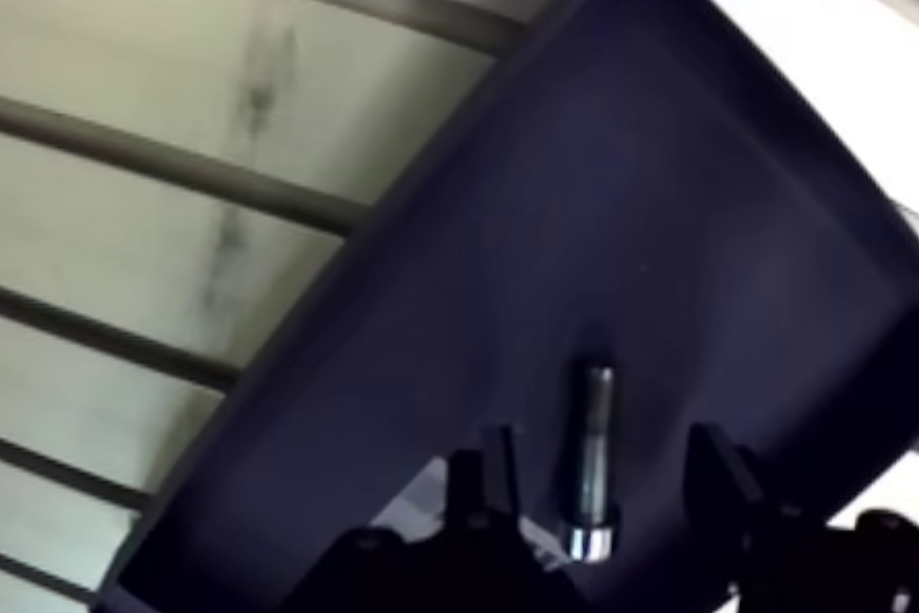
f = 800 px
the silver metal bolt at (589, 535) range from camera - 191 millimetres.
